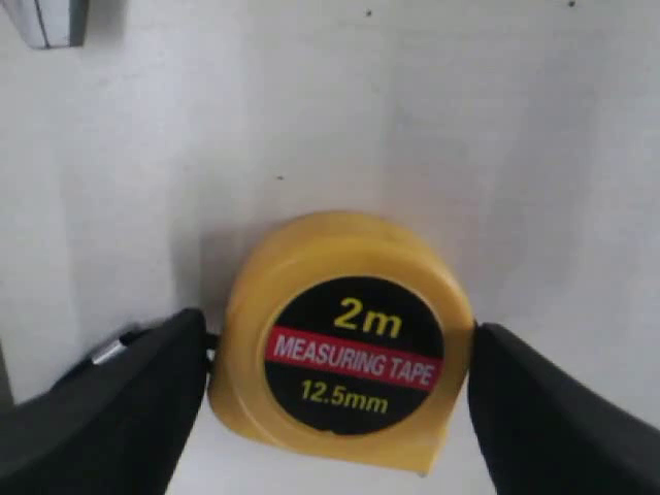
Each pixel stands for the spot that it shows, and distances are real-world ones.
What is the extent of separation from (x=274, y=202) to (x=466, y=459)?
9.6 centimetres

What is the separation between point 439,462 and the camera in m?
0.15

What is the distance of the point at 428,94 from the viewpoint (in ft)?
0.38

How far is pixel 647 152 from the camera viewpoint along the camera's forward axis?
4.83 inches

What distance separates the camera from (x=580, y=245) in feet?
0.43

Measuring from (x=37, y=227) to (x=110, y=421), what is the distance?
68 millimetres

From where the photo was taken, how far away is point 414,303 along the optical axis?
0.366 ft

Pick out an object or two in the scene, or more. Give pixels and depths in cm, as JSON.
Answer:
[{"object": "tape measure", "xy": [344, 259], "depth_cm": 10.8}]

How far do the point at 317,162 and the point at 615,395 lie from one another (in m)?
0.11

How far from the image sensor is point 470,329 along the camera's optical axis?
116 mm

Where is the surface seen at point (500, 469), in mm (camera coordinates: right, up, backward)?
(34, -48, -102)

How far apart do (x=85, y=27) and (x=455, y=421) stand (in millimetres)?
134

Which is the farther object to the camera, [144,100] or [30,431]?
[144,100]

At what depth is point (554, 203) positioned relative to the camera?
0.13m

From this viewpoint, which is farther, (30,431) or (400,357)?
(400,357)

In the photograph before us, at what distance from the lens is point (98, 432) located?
69 mm

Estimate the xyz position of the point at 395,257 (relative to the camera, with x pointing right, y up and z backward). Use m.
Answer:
(0.014, -0.006, -0.109)

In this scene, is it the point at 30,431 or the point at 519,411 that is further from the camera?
the point at 519,411
